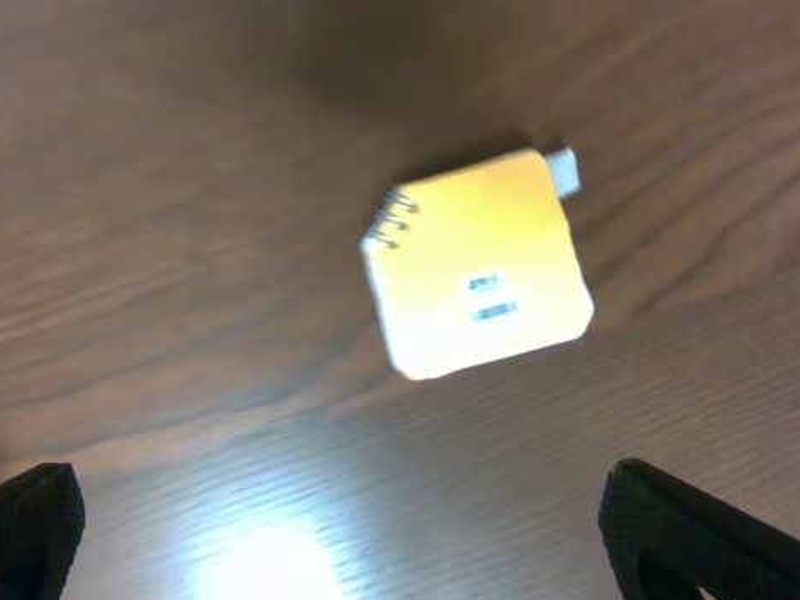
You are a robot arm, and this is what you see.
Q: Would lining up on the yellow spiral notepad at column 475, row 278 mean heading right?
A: Yes
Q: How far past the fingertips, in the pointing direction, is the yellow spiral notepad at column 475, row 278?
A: 0.137 metres
